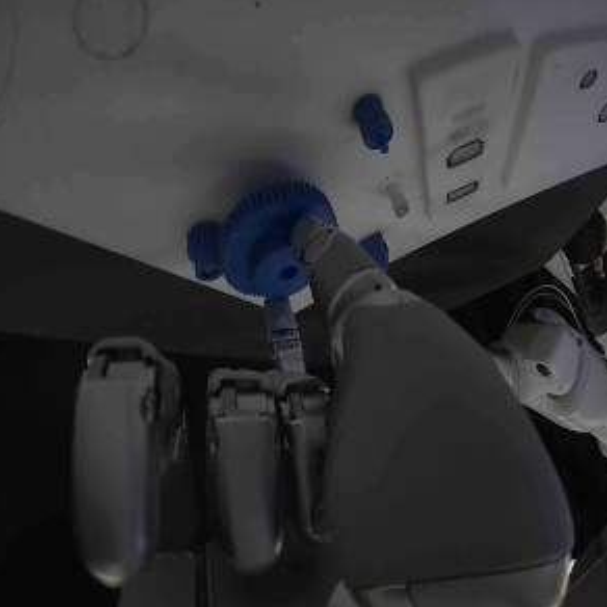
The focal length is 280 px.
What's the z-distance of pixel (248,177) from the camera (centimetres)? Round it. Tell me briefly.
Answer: That's 13 cm.
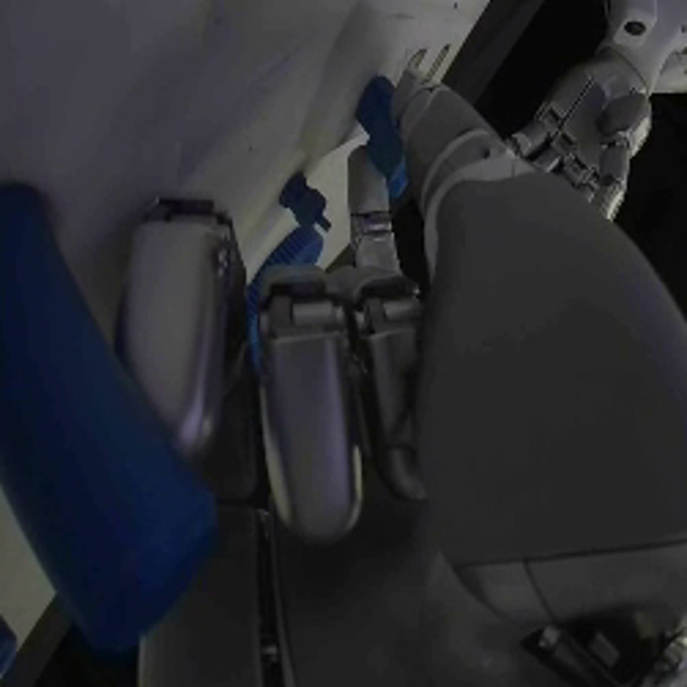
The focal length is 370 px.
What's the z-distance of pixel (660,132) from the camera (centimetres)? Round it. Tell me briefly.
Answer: That's 71 cm.
